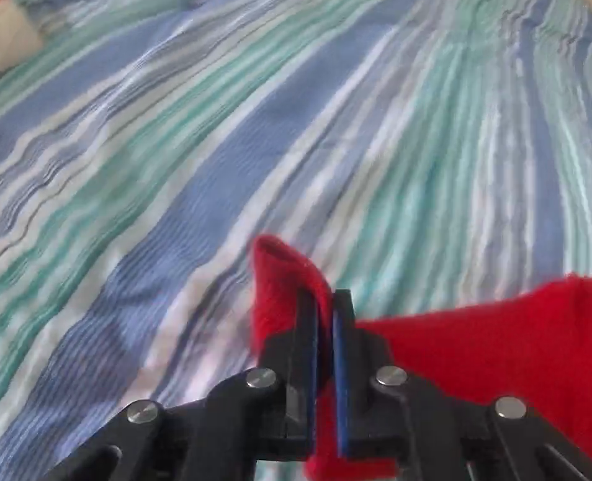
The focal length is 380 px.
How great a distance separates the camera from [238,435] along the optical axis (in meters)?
0.065

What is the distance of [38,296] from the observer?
203 millimetres

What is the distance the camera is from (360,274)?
0.272 meters

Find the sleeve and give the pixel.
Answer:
(282, 296)

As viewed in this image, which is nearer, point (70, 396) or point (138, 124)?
point (70, 396)

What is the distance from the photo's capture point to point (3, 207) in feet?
0.723

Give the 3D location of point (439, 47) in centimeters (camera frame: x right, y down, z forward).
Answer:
(22.1, -29.6, 50.6)

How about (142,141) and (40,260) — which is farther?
(142,141)

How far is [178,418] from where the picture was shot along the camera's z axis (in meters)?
0.074

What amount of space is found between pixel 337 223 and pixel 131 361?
17.6cm

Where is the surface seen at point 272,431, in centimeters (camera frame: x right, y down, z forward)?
(-0.5, 4.0, 7.3)

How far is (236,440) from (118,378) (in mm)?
173

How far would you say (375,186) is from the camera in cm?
31.7

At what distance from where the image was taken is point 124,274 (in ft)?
0.755

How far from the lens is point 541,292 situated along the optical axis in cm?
29.1

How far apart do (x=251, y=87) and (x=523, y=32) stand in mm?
841

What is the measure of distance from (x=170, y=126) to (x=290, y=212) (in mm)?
125

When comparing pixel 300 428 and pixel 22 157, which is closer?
pixel 300 428
